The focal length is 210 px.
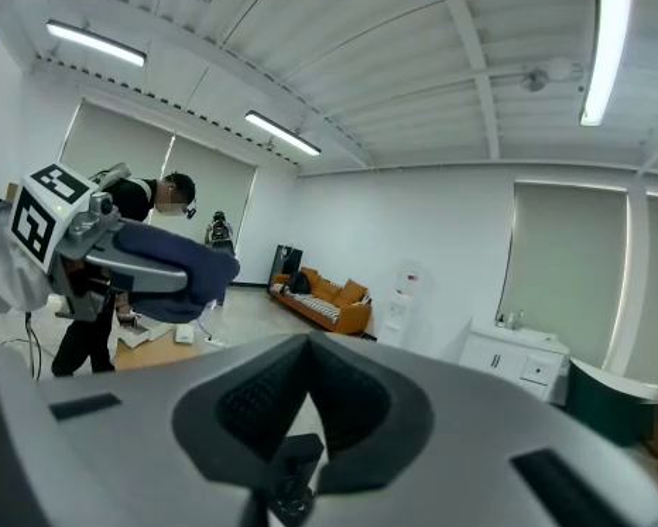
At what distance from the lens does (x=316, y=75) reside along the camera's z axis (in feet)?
5.254

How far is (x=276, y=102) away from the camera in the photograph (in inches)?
73.49

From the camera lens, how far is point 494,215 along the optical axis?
2.280 m

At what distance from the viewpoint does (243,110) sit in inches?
95.88

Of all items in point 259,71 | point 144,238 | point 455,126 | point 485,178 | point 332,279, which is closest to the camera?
point 144,238

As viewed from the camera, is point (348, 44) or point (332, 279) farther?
point (332, 279)

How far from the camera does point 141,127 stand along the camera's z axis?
7.552 ft

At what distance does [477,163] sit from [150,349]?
3.787 meters

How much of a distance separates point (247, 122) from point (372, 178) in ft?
7.491

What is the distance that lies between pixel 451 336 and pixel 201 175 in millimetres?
4674

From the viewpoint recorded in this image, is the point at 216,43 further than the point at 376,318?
No

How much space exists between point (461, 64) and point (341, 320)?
2994 millimetres

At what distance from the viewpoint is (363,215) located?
3492mm

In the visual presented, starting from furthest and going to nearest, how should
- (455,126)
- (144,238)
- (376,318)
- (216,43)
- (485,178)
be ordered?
(376,318) → (485,178) → (455,126) → (216,43) → (144,238)

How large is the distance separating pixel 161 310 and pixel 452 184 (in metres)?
3.264

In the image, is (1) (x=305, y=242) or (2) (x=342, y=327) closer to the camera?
(2) (x=342, y=327)

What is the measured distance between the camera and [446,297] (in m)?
2.599

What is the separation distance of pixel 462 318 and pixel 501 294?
0.552 metres

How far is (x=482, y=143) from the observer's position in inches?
82.98

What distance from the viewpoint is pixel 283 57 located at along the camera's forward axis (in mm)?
1377

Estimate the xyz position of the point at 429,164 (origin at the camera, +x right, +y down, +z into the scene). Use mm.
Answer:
(1438, -1333, 2644)

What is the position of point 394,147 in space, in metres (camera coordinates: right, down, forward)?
(1.009, -1.687, 2.822)

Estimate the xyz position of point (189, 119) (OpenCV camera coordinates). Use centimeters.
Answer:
(-233.6, -236.6, 262.7)
